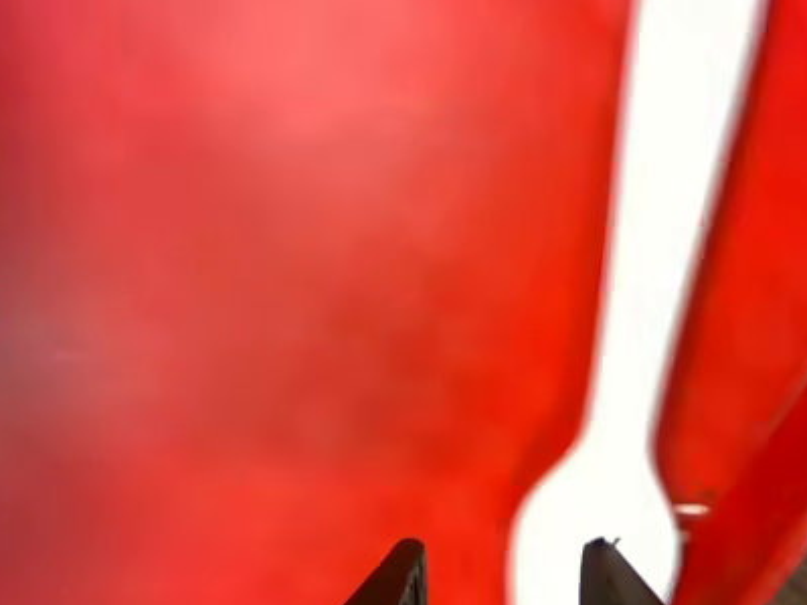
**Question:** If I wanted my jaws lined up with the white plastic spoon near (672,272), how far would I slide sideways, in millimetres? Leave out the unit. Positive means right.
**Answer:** 34

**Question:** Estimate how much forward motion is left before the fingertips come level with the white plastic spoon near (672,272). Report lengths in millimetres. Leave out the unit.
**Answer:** 54

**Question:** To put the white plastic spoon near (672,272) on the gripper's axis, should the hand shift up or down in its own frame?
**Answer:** up

